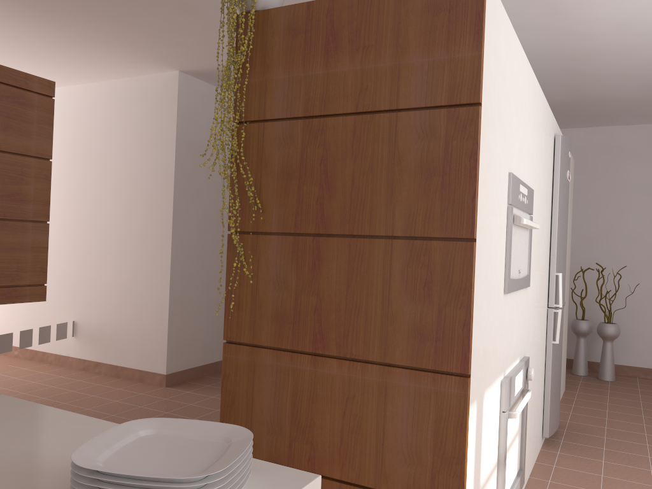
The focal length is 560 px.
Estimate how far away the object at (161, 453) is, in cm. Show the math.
Edge pixels: (75, 451), (249, 453)
True span ~ 25.1 cm
Apparent span = sqrt((249 - 75)**2 + (453 - 451)**2) = 174 px
Depth = focal length * true span / apparent span = 560 * 25.1 / 174 = 80.8 cm
